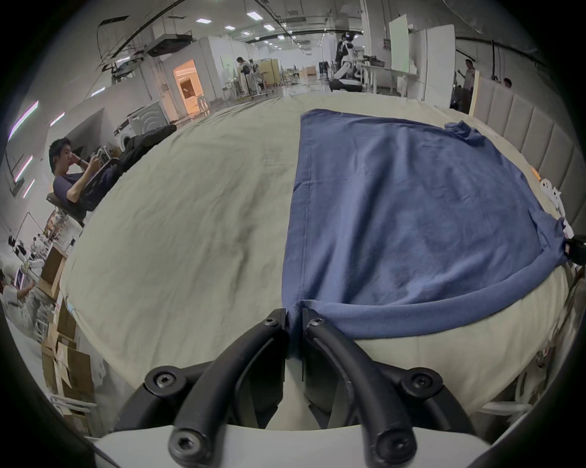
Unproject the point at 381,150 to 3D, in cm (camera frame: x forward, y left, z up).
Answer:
(23.1, -13.9, 13.2)

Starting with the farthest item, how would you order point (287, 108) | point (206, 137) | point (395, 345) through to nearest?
point (287, 108) > point (206, 137) > point (395, 345)

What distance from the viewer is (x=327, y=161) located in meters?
0.231

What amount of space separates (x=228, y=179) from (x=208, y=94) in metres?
7.391

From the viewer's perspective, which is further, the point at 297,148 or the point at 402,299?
the point at 297,148

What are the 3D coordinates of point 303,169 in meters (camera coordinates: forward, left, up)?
(0.227, -0.014, 0.089)

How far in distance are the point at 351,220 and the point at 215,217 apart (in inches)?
6.08

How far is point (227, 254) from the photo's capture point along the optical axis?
16.1 cm

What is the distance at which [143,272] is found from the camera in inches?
6.41

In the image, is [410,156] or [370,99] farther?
[370,99]

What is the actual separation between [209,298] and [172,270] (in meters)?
0.066

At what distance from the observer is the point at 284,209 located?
0.612 feet

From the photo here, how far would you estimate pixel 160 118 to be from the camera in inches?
60.73

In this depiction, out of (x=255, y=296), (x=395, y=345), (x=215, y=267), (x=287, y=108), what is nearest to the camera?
(x=395, y=345)

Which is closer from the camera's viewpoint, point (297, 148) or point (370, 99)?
point (297, 148)

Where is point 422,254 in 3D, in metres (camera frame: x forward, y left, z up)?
(0.127, -0.115, -0.017)

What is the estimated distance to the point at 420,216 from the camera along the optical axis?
15.1 cm

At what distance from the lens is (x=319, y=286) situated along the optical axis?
0.126 m

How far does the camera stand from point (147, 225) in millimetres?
219

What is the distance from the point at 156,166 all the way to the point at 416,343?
655mm

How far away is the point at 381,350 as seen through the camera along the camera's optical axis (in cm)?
9.4

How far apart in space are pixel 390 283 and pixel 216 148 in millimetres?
423

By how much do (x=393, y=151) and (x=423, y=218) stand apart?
5.71 inches
